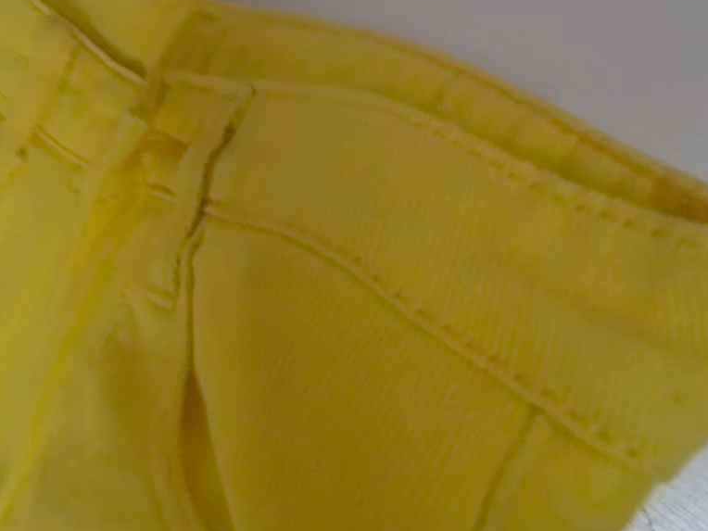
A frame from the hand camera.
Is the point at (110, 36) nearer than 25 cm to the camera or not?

Yes

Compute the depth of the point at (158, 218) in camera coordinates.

Around 18.3 cm

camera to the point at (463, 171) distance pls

Around 17.6 cm

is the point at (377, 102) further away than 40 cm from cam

No

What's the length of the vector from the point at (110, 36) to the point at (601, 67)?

Around 14.6 cm

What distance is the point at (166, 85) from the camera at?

Around 18.9 cm

